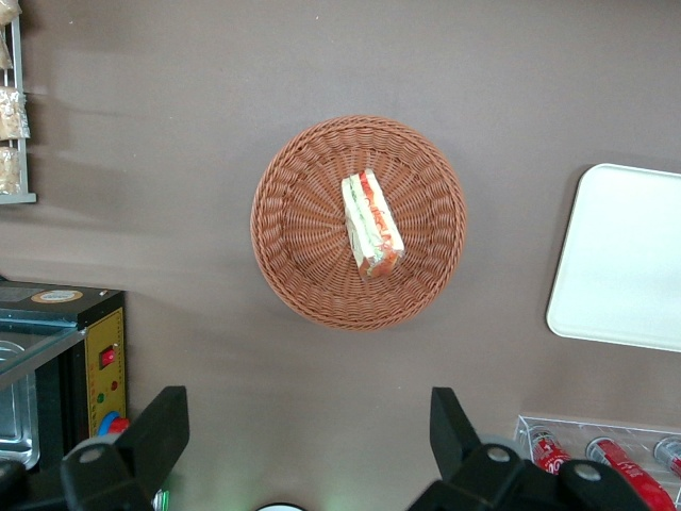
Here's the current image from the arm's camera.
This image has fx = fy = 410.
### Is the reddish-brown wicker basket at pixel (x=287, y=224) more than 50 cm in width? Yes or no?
no

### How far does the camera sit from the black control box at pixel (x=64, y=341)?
49.7 cm

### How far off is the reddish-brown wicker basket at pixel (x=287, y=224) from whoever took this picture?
60.3 cm

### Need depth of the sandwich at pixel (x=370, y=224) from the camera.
51.2 cm

